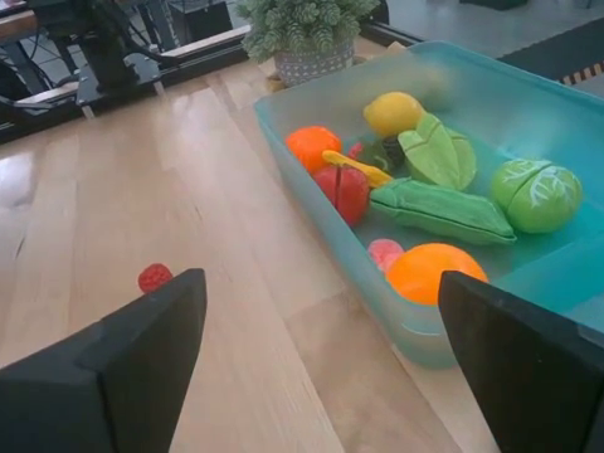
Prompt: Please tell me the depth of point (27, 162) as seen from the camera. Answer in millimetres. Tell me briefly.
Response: The estimated depth of point (27, 162) from the camera is 513 mm.

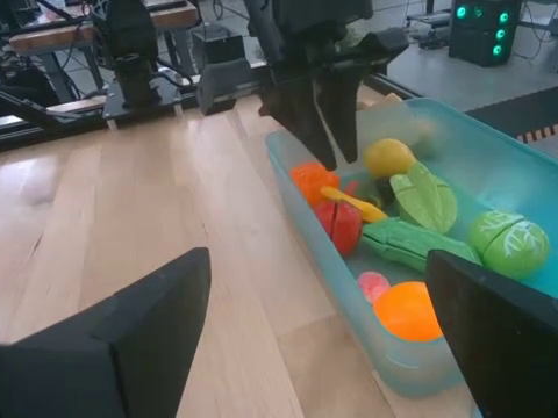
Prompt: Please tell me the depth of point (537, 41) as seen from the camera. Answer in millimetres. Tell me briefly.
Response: The estimated depth of point (537, 41) from the camera is 3259 mm.

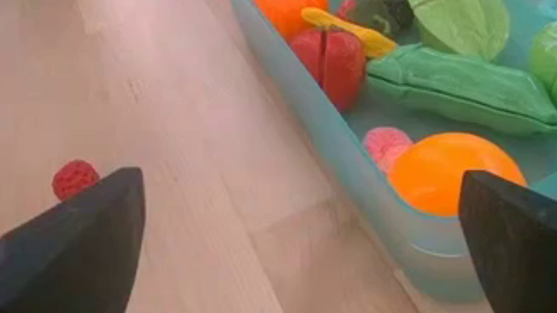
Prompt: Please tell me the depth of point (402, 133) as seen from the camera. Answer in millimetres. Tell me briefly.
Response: The estimated depth of point (402, 133) from the camera is 263 mm.

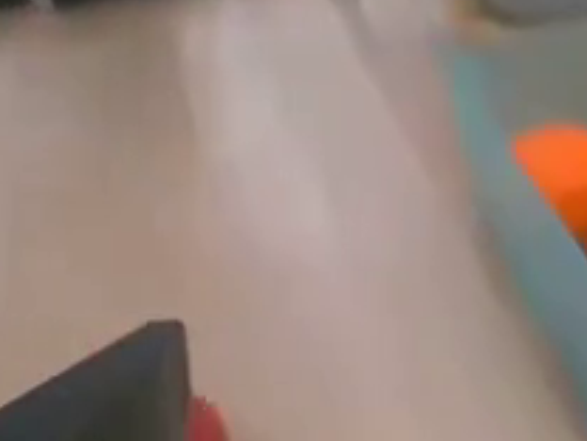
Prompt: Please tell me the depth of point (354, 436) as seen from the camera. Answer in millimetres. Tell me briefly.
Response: The estimated depth of point (354, 436) from the camera is 296 mm.

